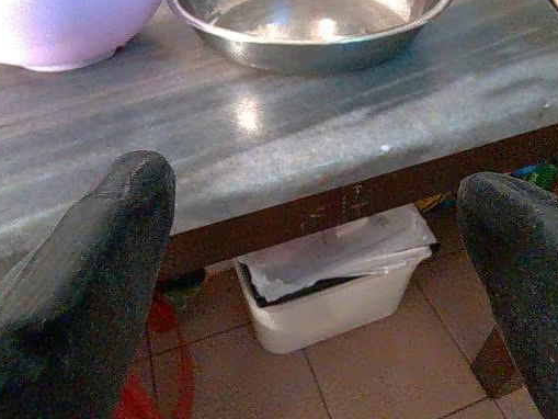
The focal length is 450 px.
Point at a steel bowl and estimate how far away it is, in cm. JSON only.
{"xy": [332, 7], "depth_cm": 27.5}
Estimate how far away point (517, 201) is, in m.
0.082
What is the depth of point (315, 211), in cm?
19.8
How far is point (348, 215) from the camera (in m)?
0.209
